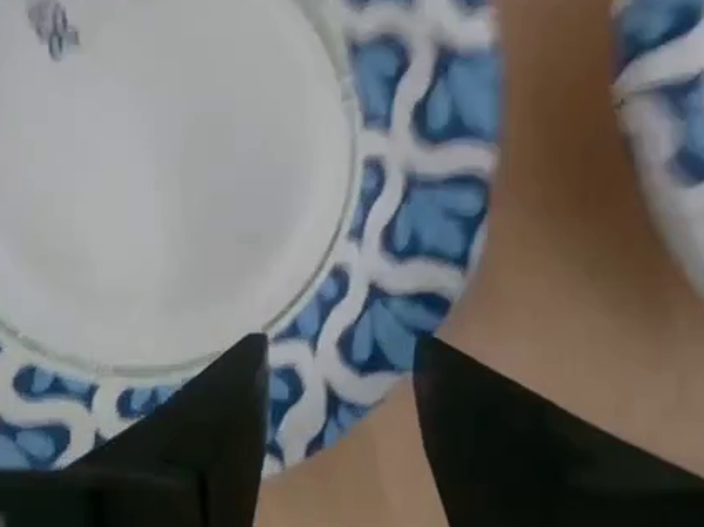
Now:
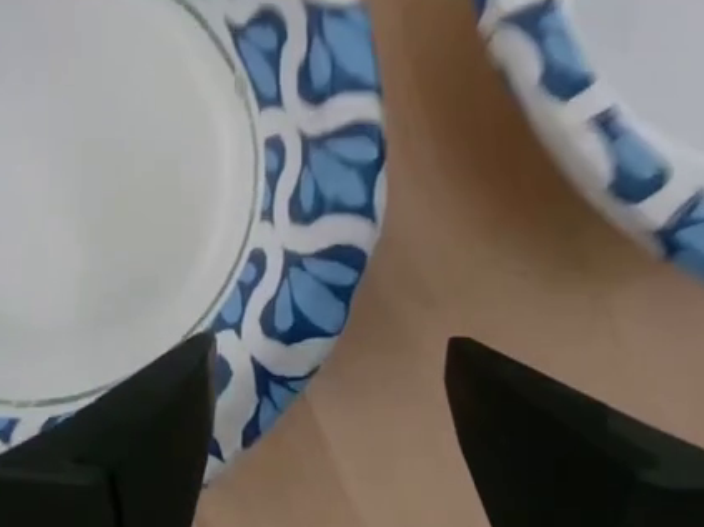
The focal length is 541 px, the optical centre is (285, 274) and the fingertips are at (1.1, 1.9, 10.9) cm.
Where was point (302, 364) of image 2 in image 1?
[371, 394]
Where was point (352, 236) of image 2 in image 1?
[441, 285]
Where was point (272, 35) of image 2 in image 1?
[392, 61]
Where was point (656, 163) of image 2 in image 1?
out of view
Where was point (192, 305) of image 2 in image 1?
[267, 303]
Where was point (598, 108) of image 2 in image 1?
out of view
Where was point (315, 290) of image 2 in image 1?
[395, 328]
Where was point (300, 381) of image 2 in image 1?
[366, 409]
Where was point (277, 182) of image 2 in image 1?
[372, 204]
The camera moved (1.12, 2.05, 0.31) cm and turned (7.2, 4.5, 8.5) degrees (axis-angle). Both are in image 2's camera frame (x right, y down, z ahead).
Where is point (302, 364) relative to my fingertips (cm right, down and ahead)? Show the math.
Match in image 1: (371, 394)
Lens distortion: small
Without the rotation = (371, 394) rotated by (-7.2, -4.5, -8.5) degrees = (352, 454)
Parallax in y = 454 - 364 = 90 px
Pixels from centre = 454 - 274 = 180 px
Depth = (focal length * move down - pixels from centre * move ahead) / parallax = (541 * 2.05 - 180 * 0.31) / 90 = (1109.05 - 55.8) / 90 = 1053.25 / 90 = 11.7 cm
Right of the camera = (x - centre x) * depth / focal length = (302 - 285) * 11.7 / 541 = 0.4 cm
Down from the camera = (y - centre y) * depth / focal length = (364 - 274) * 11.7 / 541 = 1.9 cm
Offset = (right, down, depth) - fingertips = (0.4, 1.9, 11.7) - (1.1, 1.9, 10.9) = (-0.7, 0.0, 0.8) cm
Between the fingers? maybe
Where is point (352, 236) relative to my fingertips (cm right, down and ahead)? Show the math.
Match in image 1: (441, 285)
Lens distortion: small
Without the rotation = (441, 285) rotated by (-7.2, -4.5, -8.5) degrees = (402, 333)
Parallax in y = 333 - 236 = 97 px
Pixels from centre = 333 - 274 = 59 px
Depth = (focal length * move down - pixels from centre * move ahead) / parallax = (541 * 2.05 - 59 * 0.31) / 97 = (1109.05 - 18.29) / 97 = 1090.76 / 97 = 11.2 cm
Right of the camera = (x - centre x) * depth / focal length = (352 - 285) * 11.2 / 541 = 1.4 cm
Down from the camera = (y - centre y) * depth / focal length = (236 - 274) * 11.2 / 541 = -0.8 cm
Offset = (right, down, depth) - fingertips = (1.4, -0.8, 11.2) - (1.1, 1.9, 10.9) = (0.3, -2.7, 0.3) cm
Between the fingers? no
